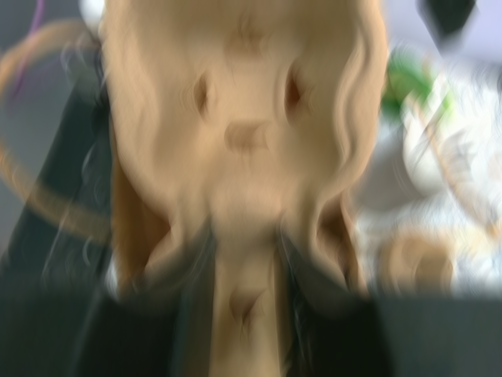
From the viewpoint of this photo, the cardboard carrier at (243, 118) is 154 mm away.
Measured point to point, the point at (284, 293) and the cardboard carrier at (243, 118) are 92 mm apart.
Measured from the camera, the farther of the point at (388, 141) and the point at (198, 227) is the point at (388, 141).
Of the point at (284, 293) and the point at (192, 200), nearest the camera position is the point at (284, 293).
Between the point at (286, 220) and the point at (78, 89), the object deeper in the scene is the point at (78, 89).
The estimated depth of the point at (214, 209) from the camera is 133 mm.
